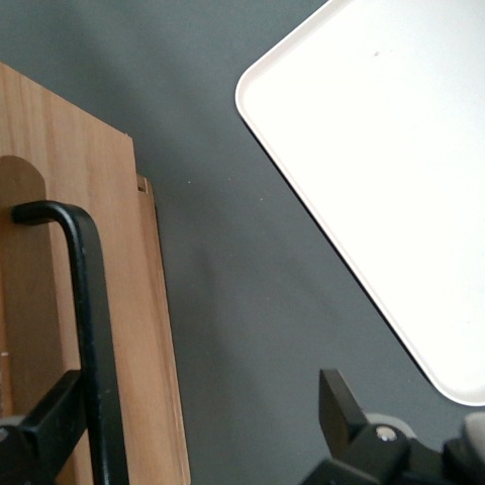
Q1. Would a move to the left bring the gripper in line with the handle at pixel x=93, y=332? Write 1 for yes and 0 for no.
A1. 1

